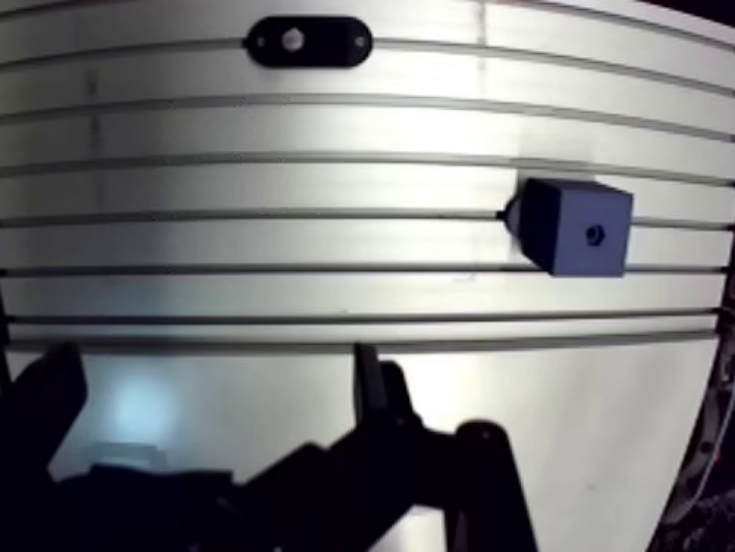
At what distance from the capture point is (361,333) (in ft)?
1.74

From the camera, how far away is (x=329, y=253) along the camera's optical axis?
0.50 m

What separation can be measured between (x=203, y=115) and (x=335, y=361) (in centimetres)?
25.3

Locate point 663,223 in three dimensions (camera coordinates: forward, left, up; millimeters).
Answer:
(542, -319, 57)

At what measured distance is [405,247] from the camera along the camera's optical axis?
0.51 m

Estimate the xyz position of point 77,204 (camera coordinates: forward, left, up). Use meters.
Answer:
(0.461, 0.263, 0.067)

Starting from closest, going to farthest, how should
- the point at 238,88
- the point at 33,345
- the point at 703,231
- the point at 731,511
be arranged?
the point at 238,88 → the point at 33,345 → the point at 703,231 → the point at 731,511

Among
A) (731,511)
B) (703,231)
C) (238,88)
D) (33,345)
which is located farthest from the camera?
(731,511)

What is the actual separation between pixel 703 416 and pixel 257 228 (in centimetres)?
58.7

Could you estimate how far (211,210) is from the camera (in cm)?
48.2

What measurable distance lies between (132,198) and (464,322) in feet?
1.09

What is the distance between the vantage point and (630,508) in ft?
2.11

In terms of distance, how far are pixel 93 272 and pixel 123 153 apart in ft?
0.39

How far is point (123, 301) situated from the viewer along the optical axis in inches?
19.41

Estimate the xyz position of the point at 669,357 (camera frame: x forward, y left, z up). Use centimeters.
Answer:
(57.5, -34.9, -9.0)

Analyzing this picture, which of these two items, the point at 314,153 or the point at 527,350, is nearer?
the point at 314,153

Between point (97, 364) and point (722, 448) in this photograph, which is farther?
point (722, 448)

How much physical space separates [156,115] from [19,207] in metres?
0.16

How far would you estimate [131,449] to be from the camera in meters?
0.53

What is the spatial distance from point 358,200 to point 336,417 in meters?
0.21

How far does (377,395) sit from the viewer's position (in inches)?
5.35

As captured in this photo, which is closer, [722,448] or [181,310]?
[181,310]

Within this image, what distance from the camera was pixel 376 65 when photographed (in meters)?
0.46
